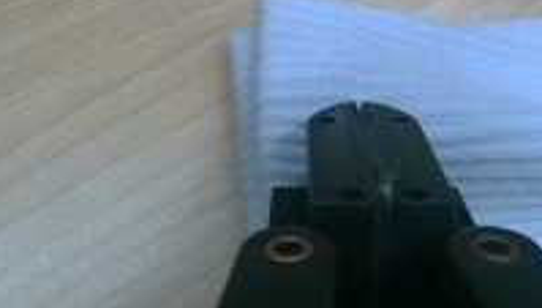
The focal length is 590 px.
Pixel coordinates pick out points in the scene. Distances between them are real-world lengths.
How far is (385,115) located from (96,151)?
6.1 centimetres

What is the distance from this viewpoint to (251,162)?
4.31 inches

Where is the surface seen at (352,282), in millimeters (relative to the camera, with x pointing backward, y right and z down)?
(-79, 11, 17)

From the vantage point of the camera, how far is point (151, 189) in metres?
0.119

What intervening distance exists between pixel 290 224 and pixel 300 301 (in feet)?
0.048

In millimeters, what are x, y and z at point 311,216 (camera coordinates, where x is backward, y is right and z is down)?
(-78, 5, 8)

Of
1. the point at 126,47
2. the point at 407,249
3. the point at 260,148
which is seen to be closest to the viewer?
the point at 407,249

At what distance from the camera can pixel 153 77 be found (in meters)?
0.130

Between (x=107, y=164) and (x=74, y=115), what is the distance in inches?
0.56

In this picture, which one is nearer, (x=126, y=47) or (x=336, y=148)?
(x=336, y=148)

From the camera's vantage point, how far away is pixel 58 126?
0.413 ft

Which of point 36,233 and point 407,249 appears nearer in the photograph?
point 407,249

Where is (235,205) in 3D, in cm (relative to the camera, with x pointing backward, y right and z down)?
(-11.5, -0.7, 1.0)

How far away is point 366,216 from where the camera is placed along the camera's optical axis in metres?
0.077

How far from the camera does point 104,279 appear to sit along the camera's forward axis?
112 mm

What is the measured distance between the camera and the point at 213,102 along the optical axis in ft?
0.418

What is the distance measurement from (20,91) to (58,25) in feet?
0.060

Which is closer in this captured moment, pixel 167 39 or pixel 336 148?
pixel 336 148

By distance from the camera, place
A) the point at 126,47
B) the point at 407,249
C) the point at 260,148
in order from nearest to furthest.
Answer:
the point at 407,249 → the point at 260,148 → the point at 126,47

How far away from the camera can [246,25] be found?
13.6 centimetres

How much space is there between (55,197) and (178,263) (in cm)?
2.8

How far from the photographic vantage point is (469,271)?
0.067 metres

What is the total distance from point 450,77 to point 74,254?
78 mm
